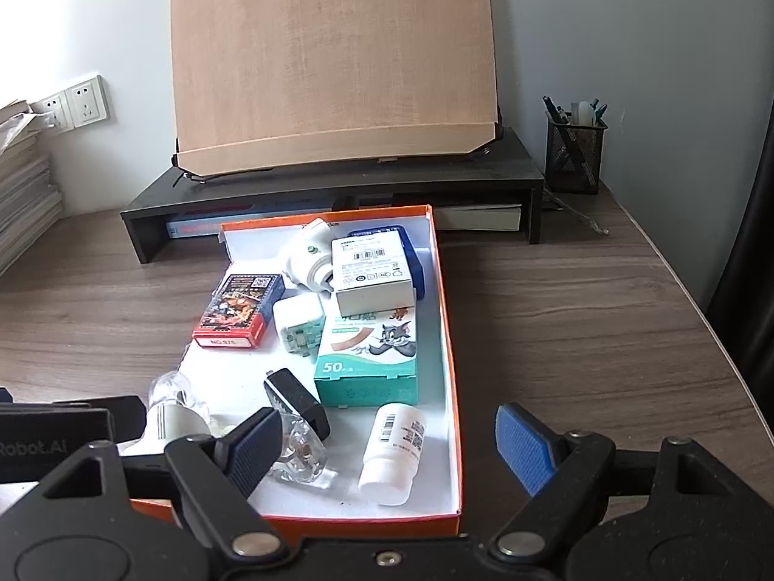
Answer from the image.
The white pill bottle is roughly 3 cm across.
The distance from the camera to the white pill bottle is 25 cm.
